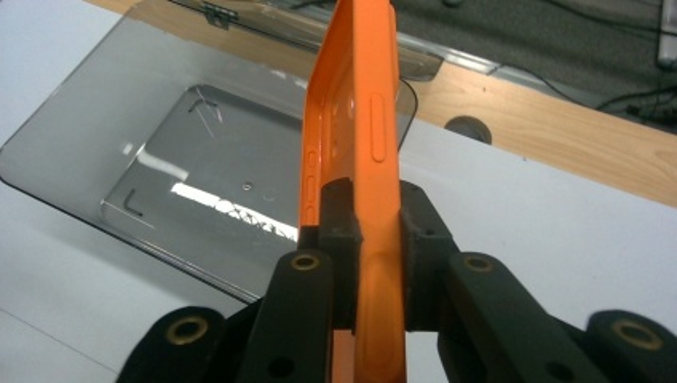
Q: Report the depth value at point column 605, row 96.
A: Maybe 46.1 in.
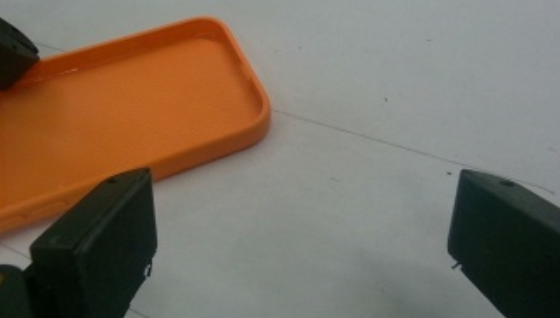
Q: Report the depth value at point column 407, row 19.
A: Maybe 7.6 in.
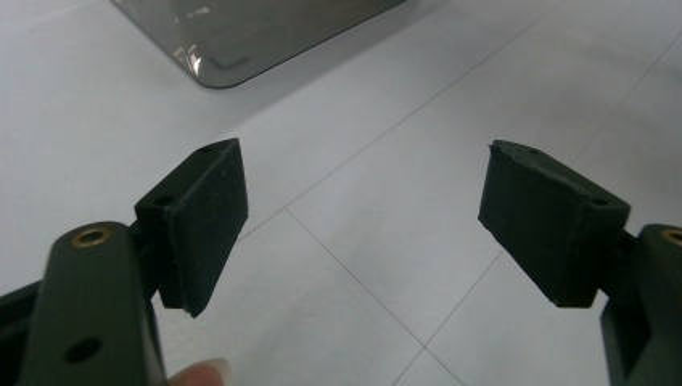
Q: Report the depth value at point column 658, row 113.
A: Maybe 9.8 in.
